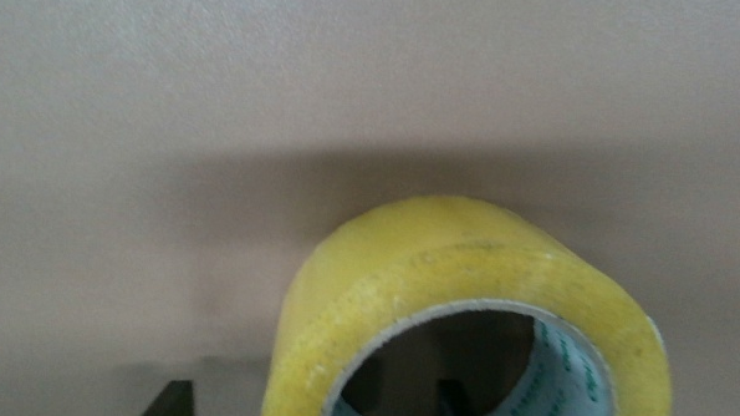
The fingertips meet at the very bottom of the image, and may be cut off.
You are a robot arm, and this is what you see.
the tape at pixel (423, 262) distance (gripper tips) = 79 millimetres
